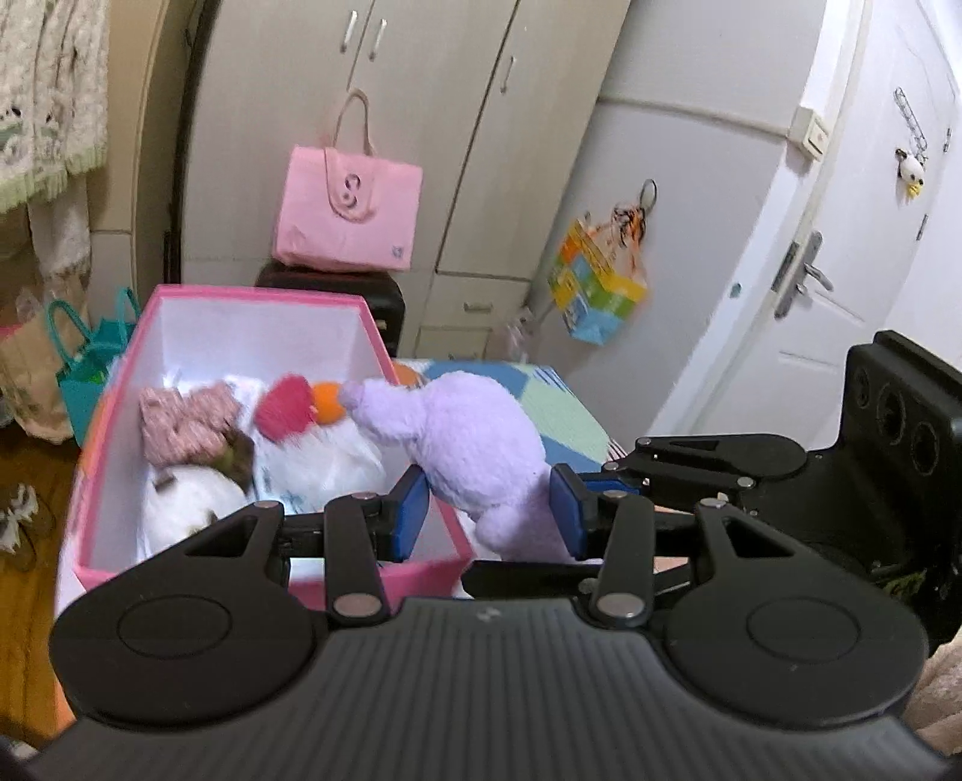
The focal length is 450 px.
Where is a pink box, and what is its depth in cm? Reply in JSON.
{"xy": [151, 325], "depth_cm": 28.9}
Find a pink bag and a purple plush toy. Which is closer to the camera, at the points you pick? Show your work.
Pink bag: at (347, 223), depth ≈ 92.0 cm
Purple plush toy: at (475, 445), depth ≈ 14.5 cm
Depths: 14.5 < 92.0
Closer to the camera: purple plush toy
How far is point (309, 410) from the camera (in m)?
0.361
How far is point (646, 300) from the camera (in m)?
1.003
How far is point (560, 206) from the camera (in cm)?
131.5
